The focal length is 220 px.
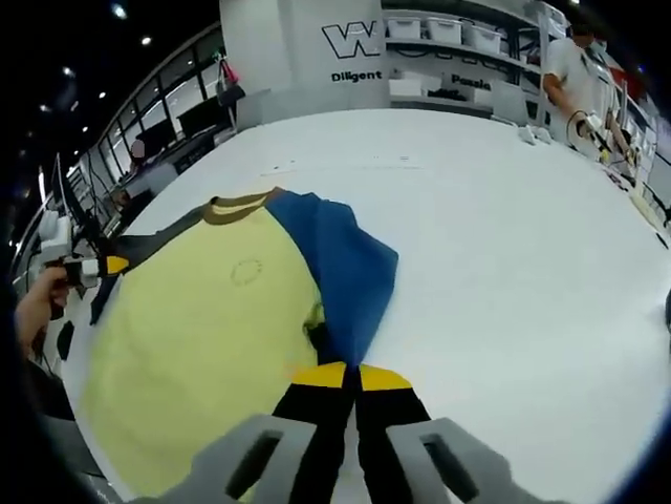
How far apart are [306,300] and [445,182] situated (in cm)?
24.4

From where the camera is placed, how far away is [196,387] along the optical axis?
4.72 inches

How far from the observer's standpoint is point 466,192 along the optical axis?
0.250 meters

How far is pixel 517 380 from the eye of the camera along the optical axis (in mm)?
102

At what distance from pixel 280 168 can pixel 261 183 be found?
0.055 meters

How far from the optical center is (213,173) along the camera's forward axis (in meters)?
0.444

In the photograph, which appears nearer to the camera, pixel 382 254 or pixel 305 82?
pixel 382 254

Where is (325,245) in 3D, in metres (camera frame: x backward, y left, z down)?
(-0.173, 0.018, -0.014)

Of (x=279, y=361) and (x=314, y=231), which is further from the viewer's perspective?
(x=314, y=231)

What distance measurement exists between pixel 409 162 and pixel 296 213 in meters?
0.209

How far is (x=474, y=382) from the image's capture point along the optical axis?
110 millimetres

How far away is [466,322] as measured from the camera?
0.140 m

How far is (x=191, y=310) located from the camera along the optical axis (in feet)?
0.557

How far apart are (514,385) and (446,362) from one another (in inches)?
2.22

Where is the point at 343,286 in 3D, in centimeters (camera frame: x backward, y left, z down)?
(-14.7, 0.3, 1.5)

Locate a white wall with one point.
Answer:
(283, 42)

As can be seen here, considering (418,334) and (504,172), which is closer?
(418,334)

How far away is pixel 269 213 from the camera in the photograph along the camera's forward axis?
0.831ft
